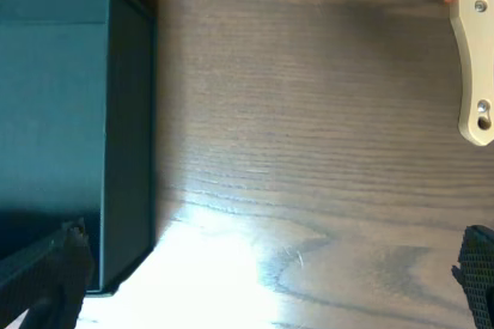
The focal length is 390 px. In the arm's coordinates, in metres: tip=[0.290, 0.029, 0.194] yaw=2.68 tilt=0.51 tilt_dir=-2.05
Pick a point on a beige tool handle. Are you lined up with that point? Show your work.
Beige tool handle: pixel (479, 5)
Spot straight below the gripper: (270, 181)
Gap right in the picture ≈ 0.156 m
Gap up in the picture ≈ 0.133 m
Picture right, in the arm's axes = (cos(yaw), sin(yaw)) = (cos(2.68), sin(2.68)) = (-0.895, 0.445)
Picture up, in the arm's axes = (-sin(yaw), cos(yaw)) = (-0.445, -0.895)
Move = gap right * picture right + gap up * picture up = 0.156 * (-0.895, 0.445) + 0.133 * (-0.445, -0.895) = (-0.199, -0.050) m
Goal = tip + move = (0.290, 0.029) + (-0.199, -0.050) = (0.091, -0.021) m
Distance to move = sqrt((-0.199)^2 + (-0.050)^2) = 0.205 m
Lined up (within 0.02 m)? 0.205 >= 0.02, so no
